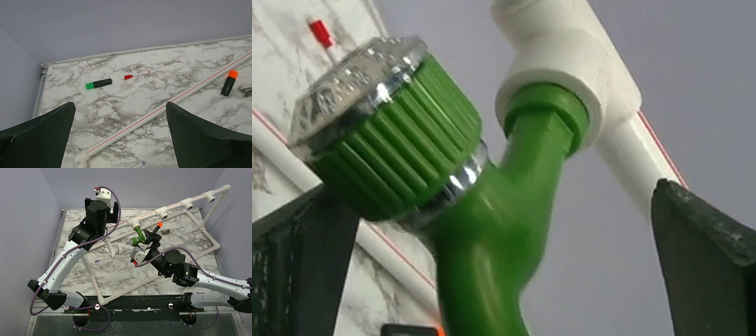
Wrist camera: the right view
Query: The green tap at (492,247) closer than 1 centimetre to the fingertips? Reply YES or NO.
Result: NO
